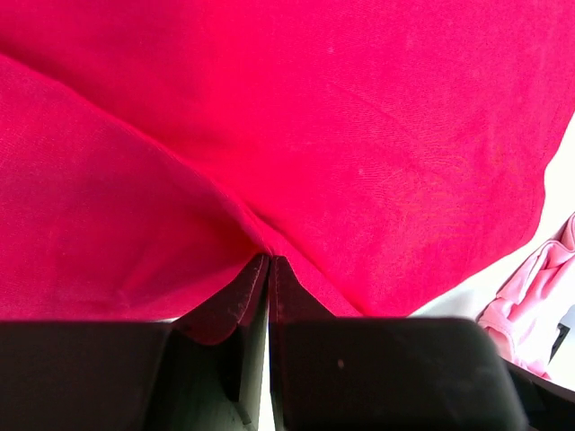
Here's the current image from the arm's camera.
The crimson t-shirt at (359,135) appears at a camera distance of 0.167 meters.
Of the surface at (325,103) and the surface at (35,92), nearest the camera position is the surface at (35,92).
Along the optical axis, the surface at (390,266) is offset behind the surface at (120,305) by 0.081 meters.
Between the surface at (481,347) and the surface at (219,267), the one that comes first in depth is the surface at (481,347).
As far as I can tell, the surface at (360,14) is 0.139 meters from the camera.
